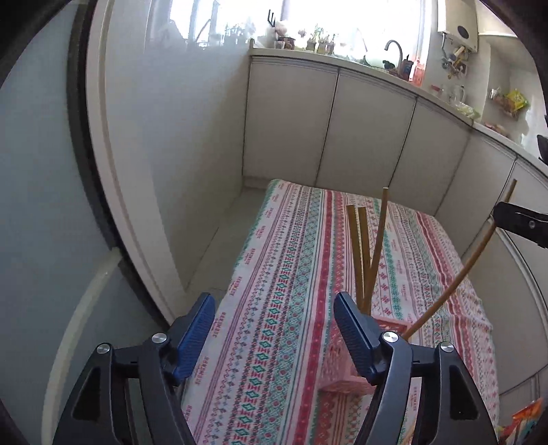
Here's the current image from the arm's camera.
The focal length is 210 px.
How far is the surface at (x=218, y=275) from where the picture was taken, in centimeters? It's roughly 73.7 centimeters from the lens.
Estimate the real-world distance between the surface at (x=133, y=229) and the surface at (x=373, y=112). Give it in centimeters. roughly 103.2 centimeters
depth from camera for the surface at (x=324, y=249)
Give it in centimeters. Somewhere near 41.8 centimeters.
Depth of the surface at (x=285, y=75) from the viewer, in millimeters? Roughly 738 millimeters.
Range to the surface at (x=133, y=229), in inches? Roughly 7.8 inches.
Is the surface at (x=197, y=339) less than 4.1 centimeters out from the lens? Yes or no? no
